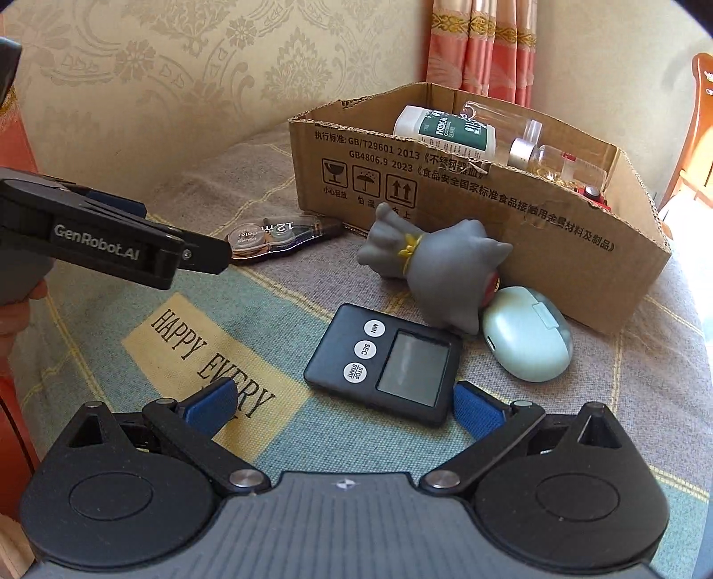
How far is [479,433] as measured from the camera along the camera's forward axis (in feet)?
0.353

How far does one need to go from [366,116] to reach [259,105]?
203 mm

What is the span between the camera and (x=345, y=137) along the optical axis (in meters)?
0.183

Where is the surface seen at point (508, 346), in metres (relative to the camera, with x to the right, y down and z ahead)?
(0.080, 0.020, 0.150)

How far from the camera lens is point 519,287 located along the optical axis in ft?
0.562

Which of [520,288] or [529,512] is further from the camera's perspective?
[520,288]

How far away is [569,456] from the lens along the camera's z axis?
0.055 metres

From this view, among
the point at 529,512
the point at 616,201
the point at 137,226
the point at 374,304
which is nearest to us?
the point at 529,512

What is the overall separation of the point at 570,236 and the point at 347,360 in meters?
0.133

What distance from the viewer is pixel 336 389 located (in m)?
0.147

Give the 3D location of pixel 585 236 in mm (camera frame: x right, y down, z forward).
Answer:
(123, -36, 136)

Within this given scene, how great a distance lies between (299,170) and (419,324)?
13.5 centimetres

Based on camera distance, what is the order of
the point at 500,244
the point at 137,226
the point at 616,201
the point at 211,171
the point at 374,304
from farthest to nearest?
the point at 211,171 > the point at 616,201 > the point at 374,304 > the point at 500,244 > the point at 137,226

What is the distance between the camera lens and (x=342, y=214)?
0.751ft

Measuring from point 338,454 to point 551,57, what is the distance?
1415 millimetres

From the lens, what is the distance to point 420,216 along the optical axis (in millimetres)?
194

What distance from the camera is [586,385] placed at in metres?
0.148

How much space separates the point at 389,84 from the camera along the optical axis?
0.617 m

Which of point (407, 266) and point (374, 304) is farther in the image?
point (374, 304)

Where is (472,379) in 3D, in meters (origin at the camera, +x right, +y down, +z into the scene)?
(0.063, 0.037, 0.157)

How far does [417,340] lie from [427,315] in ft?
0.053

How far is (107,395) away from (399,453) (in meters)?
0.160

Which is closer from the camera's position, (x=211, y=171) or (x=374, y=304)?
(x=374, y=304)
